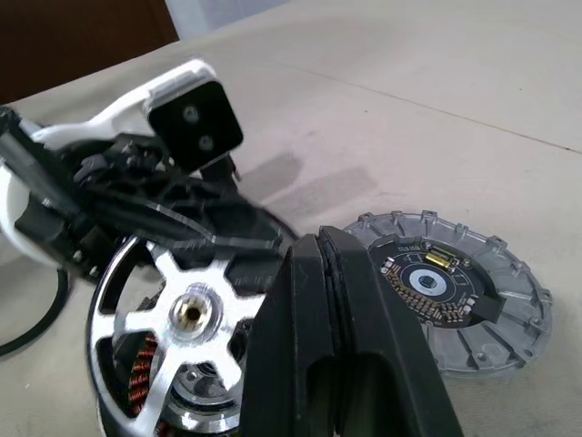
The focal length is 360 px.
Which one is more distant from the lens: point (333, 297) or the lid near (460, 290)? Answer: The lid near (460, 290).
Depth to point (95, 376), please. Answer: 3.9 inches.
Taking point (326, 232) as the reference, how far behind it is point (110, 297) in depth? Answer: 1.0 inches.
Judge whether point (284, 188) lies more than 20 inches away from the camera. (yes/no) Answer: No.
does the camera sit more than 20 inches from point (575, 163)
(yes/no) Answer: No.
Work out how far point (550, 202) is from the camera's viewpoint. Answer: 7.5 inches.
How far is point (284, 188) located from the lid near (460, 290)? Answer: 5.4 inches.
